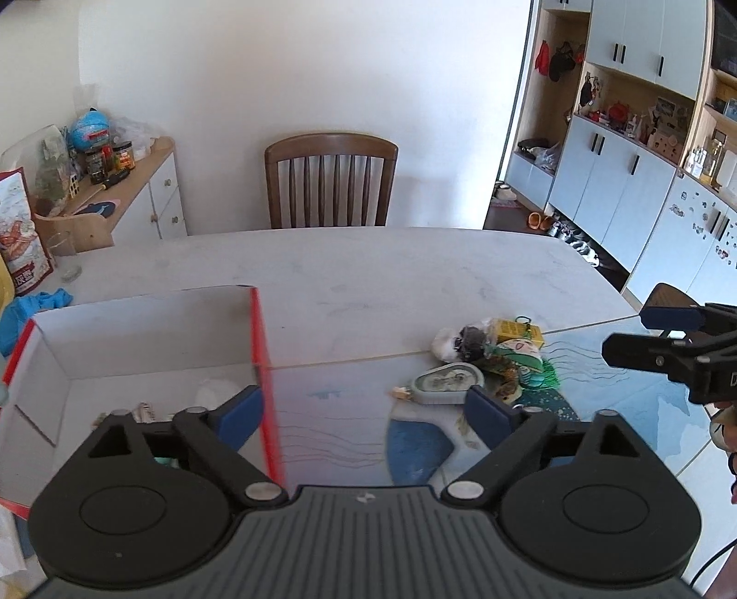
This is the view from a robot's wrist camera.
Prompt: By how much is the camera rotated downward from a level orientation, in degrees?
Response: 41

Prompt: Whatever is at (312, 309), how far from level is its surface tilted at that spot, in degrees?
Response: 0

